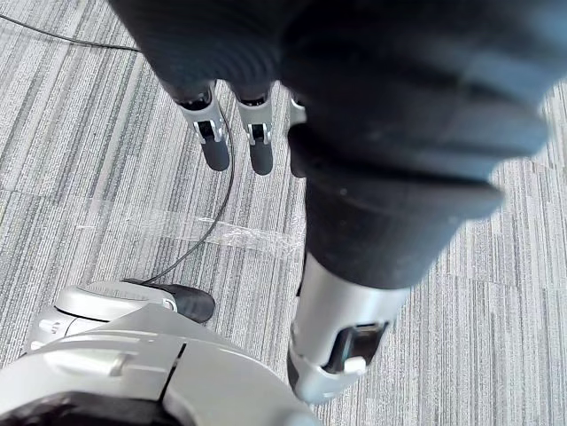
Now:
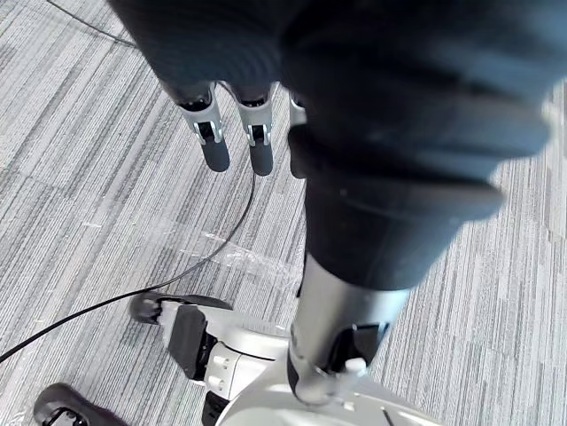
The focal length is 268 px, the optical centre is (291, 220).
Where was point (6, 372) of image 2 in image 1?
hidden
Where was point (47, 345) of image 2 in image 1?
hidden
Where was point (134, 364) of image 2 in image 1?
hidden
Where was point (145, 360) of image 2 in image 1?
hidden
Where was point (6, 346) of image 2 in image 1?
hidden
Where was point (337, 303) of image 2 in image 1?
on the gripper
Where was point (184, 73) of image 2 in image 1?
on the gripper
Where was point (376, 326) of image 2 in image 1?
on the gripper
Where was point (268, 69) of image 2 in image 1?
on the gripper
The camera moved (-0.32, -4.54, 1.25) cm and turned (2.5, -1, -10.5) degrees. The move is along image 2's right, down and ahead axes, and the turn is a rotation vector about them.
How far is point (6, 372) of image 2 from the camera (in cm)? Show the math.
Same point in image 1: hidden, so can't triangulate
Depth by eye: about 46.3 cm
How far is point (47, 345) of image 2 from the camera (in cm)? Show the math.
Same point in image 1: hidden, so can't triangulate
Depth by eye: about 48.8 cm
